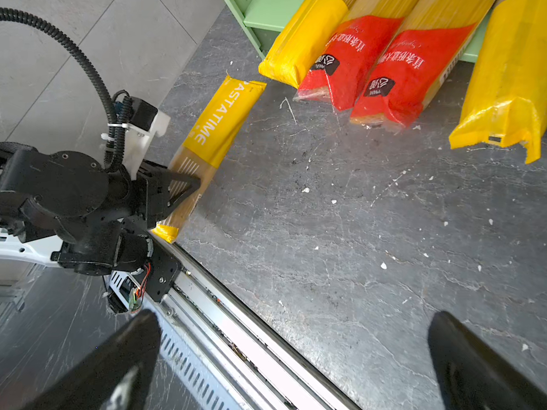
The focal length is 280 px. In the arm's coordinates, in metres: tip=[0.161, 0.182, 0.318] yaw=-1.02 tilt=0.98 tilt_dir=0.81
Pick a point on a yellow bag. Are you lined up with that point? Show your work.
Yellow bag: pixel (198, 158)
Going straight down, the gripper lands at: (385, 318)
Gap right in the picture ~ -0.244 m
Gap up in the picture ~ 0.204 m
Picture right, in the arm's axes = (cos(yaw), sin(yaw)) = (cos(-1.02), sin(-1.02)) = (0.523, -0.852)
Picture up, in the arm's axes = (-sin(yaw), cos(yaw)) = (0.852, 0.523)
Move = gap right * picture right + gap up * picture up = -0.244 * (0.523, -0.852) + 0.204 * (0.852, 0.523) = (0.046, 0.315) m
New position = tip + move = (0.161, 0.182) + (0.046, 0.315) = (0.207, 0.497) m
Distance to move = sqrt(0.046**2 + 0.315**2) = 0.318 m
Lined up (within 0.02 m)? 0.318 >= 0.02, so no
